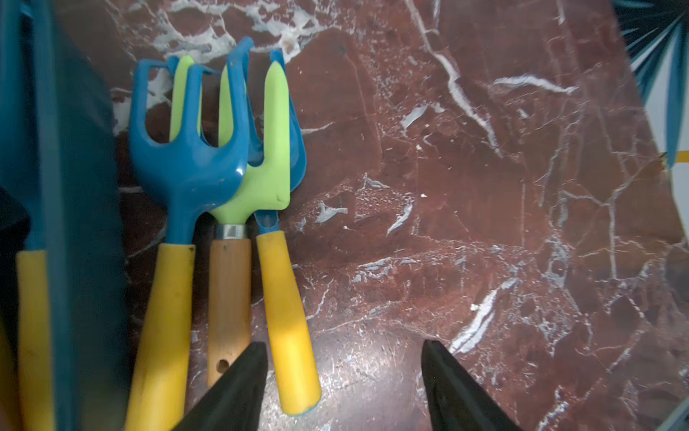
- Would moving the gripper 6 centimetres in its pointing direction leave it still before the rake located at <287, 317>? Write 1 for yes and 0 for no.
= 0
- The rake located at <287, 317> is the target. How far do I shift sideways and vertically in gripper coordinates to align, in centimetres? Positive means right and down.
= -3.4, 2.7
